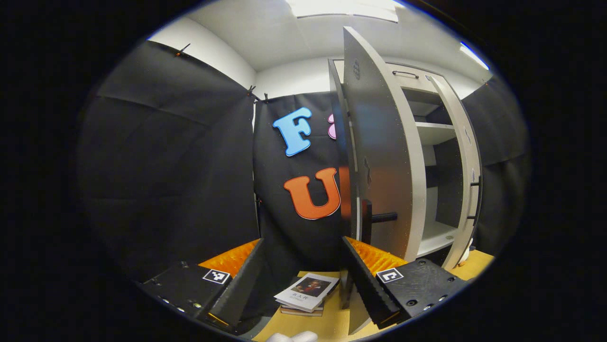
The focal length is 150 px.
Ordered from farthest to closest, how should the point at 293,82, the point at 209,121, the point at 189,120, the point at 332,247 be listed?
1. the point at 293,82
2. the point at 332,247
3. the point at 209,121
4. the point at 189,120

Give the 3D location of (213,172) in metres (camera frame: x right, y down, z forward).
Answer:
(-0.408, -0.002, 0.606)

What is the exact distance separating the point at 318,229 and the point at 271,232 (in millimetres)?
295

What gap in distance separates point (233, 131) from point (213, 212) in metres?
0.48

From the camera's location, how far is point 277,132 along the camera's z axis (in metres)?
0.93

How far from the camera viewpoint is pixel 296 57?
1.24 meters

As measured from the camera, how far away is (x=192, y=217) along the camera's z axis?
470mm

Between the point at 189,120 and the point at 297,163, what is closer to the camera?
the point at 189,120

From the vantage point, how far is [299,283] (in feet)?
1.73

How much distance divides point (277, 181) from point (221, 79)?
0.76 metres

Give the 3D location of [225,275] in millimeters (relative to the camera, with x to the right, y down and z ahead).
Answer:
(-49, 73, 64)

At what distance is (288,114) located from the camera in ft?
3.04

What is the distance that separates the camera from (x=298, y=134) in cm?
91.0

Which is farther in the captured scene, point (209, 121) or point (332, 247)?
point (332, 247)

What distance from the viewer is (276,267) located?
2.769ft

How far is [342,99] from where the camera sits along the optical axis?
34.1cm

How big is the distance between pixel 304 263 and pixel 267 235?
12.84 inches

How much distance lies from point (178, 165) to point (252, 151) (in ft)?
1.69

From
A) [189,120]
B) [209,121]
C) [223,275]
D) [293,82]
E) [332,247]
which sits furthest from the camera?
[293,82]

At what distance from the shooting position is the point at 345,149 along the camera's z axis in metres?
0.35

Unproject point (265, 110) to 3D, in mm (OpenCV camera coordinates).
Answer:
(-261, -482, 944)

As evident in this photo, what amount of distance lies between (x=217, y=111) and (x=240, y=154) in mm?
296

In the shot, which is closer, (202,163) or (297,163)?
(202,163)
